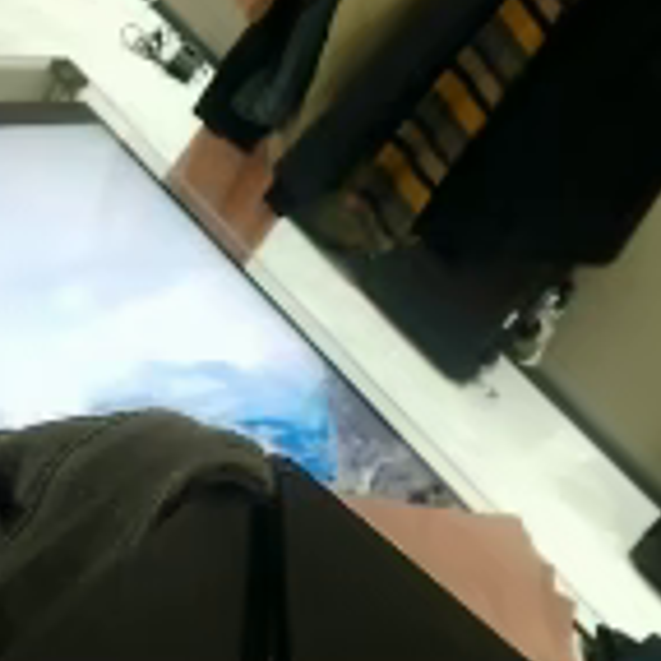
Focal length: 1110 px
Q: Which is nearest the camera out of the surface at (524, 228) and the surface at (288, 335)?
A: surface at (288, 335)
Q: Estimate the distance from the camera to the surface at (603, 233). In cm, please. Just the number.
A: 162
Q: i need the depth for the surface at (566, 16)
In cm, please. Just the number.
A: 130
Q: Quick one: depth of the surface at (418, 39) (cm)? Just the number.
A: 128
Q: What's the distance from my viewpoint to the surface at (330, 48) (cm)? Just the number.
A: 133
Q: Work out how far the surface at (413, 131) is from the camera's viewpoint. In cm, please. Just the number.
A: 135
